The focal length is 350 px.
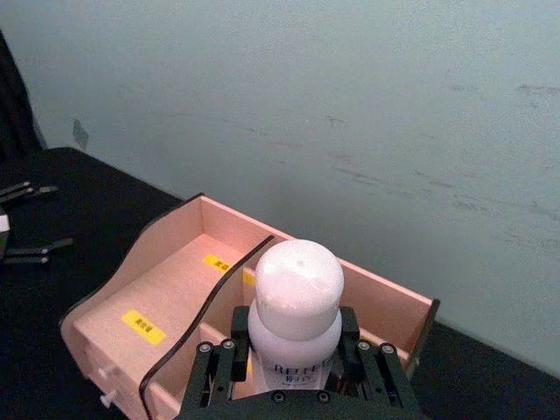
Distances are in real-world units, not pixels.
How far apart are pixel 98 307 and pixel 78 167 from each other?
510 mm

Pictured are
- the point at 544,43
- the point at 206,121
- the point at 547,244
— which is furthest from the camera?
the point at 206,121

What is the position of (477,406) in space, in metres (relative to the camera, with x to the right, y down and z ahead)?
(0.203, 0.200, 0.348)

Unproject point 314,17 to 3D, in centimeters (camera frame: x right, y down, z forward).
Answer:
(3.8, -19.9, 35.4)

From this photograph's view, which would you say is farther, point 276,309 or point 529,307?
point 529,307

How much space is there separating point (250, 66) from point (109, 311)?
0.32m

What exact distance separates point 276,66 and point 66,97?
55.6 cm

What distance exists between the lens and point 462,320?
421 mm

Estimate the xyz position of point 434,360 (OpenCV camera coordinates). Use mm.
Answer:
(178, 172, 389)

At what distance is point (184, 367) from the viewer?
0.977 feet

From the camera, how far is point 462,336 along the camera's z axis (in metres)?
0.42

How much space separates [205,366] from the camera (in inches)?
5.02

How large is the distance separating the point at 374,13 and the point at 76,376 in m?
0.47

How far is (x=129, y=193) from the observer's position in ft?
2.15

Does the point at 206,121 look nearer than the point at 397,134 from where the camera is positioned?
No

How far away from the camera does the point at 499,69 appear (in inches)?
11.26

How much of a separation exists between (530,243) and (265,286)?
33.0cm

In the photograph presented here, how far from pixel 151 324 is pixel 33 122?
83.4 cm

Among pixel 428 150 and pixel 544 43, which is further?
pixel 428 150

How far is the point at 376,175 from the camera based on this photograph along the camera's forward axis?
398 mm

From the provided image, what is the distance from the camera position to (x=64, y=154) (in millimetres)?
782

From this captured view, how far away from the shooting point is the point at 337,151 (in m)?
0.41

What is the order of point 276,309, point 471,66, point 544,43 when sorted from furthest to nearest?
point 471,66 > point 544,43 > point 276,309
